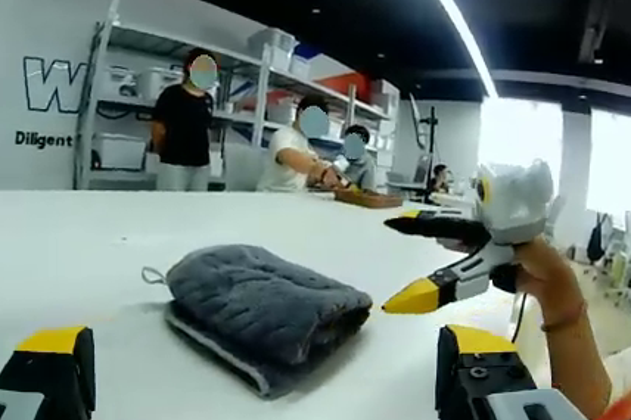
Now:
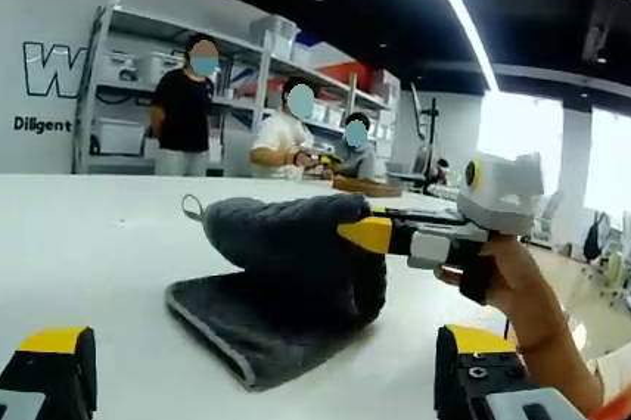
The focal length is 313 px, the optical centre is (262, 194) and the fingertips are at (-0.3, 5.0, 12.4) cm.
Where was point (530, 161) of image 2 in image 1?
[537, 171]
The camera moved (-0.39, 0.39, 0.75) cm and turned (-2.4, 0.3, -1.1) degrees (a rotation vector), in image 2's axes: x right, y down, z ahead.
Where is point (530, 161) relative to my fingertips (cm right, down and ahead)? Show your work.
Match in image 1: (537, 171)
Lens distortion: too large to triangulate
Depth by eye ≈ 18.7 cm
Right of the camera ≈ 22.1 cm
Down from the camera ≈ -2.7 cm
Offset = (right, down, depth) - fingertips = (22.1, -2.7, 18.7) - (-0.3, 5.0, 12.4) = (22.4, -7.7, 6.3) cm
Would the fingertips close on that exact spot? no
